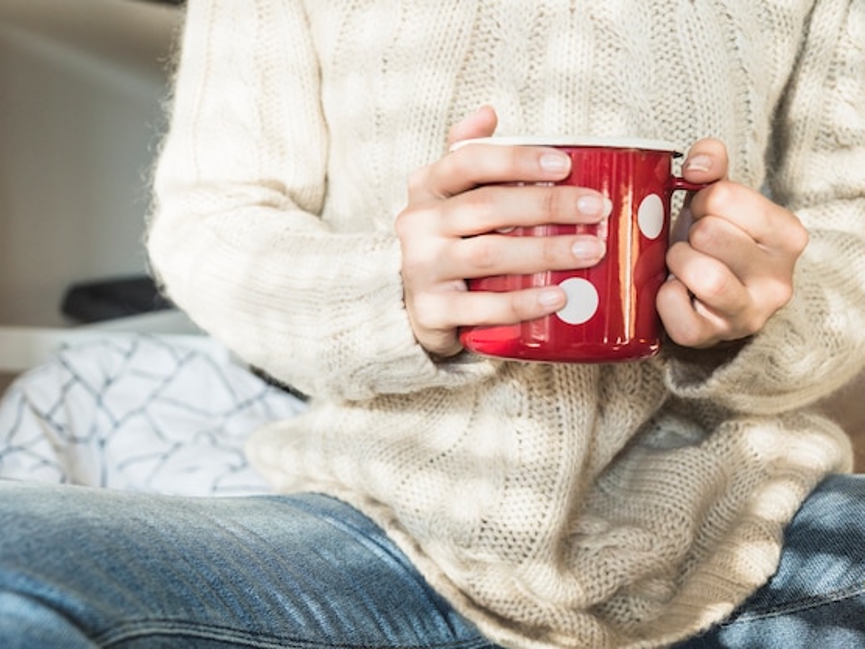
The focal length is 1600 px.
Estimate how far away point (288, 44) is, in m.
0.858
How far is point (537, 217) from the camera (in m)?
0.620
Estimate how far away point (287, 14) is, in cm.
85.9
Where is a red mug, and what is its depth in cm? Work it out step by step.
Location: (609, 284)
Endpoints: (553, 361), (649, 140)
Size in the image = sqrt((649 - 553)**2 + (361 - 140)**2) = 241 px
Actual size ~ 9.5 cm
Depth = focal length * actual size / size in the image = 1600 * 9.5 / 241 = 63.1 cm
